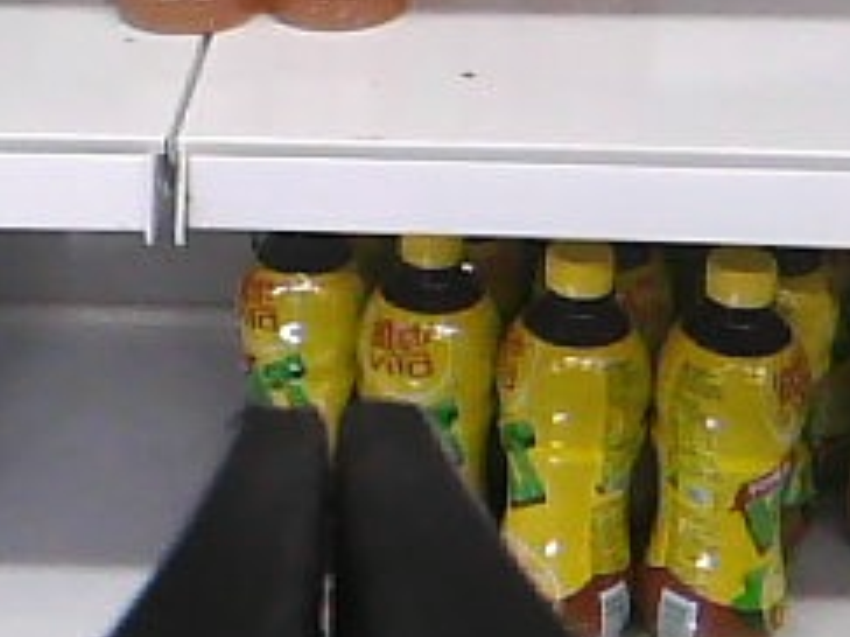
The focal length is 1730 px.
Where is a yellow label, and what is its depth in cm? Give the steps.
Pixel: (425, 362)
Edge pixels: (360, 388), (489, 398)
Apparent size = √((489 - 360)² + (398 - 388)²) = 129 px
True size ≈ 6.0 cm
Depth = focal length · true size / apparent size = 1730 · 6.0 / 129 = 80.5 cm
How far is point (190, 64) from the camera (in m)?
0.714
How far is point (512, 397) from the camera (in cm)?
77.0
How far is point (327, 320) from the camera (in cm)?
80.7
